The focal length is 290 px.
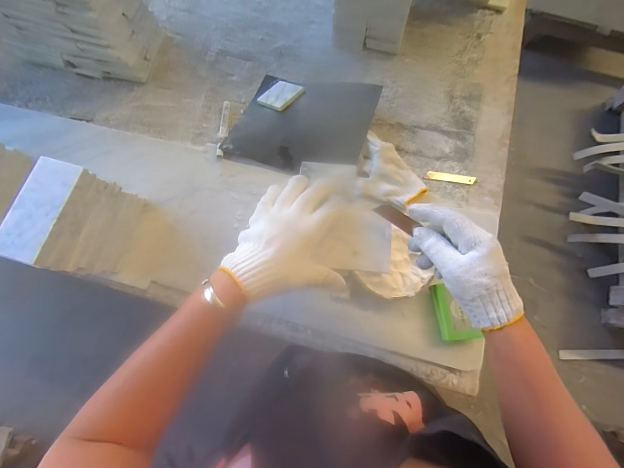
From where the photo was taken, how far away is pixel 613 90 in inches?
57.44

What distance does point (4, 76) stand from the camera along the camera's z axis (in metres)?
0.688

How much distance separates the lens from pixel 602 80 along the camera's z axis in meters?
1.479

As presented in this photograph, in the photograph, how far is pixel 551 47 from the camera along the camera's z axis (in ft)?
5.142

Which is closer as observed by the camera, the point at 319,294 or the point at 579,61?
the point at 319,294

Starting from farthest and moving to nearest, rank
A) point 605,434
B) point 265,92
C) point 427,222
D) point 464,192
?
point 605,434, point 265,92, point 464,192, point 427,222

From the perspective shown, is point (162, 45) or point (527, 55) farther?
point (527, 55)

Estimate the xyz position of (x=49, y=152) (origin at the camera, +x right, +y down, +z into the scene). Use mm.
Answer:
(-559, -172, 611)

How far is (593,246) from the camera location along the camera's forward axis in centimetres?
135.1

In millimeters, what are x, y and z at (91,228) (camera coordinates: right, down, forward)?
(-361, -8, 470)

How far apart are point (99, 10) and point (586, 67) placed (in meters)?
2.127

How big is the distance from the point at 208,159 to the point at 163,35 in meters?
0.359

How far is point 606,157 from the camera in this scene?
1.346 meters

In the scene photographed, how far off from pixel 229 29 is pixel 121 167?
0.422 m

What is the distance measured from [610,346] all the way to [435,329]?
1.511 metres

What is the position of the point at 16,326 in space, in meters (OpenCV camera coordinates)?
(-1.545, 0.483, 1.500)

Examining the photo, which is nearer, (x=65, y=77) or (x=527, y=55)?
(x=65, y=77)

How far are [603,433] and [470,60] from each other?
1533 millimetres

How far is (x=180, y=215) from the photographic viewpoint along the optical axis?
57.8 centimetres

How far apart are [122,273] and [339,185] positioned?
46.1cm

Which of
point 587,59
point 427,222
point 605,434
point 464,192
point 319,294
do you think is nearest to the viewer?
point 427,222

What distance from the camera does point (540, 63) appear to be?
1631 millimetres

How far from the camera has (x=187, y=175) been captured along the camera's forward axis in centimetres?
60.4
